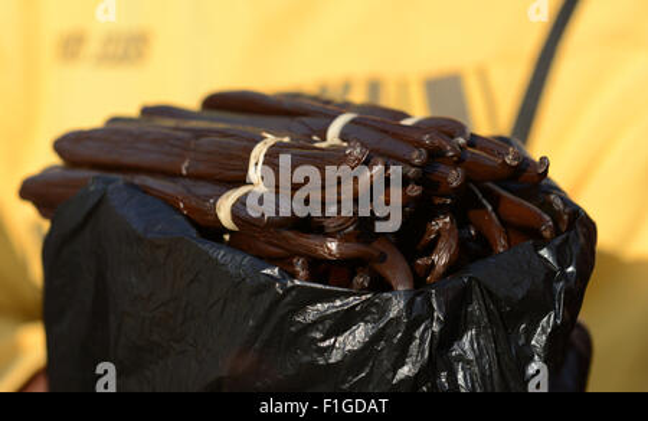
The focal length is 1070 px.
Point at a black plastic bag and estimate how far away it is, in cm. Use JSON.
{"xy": [287, 322], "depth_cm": 37.5}
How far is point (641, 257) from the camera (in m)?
0.520
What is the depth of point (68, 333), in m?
0.449
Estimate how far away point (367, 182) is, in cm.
38.0
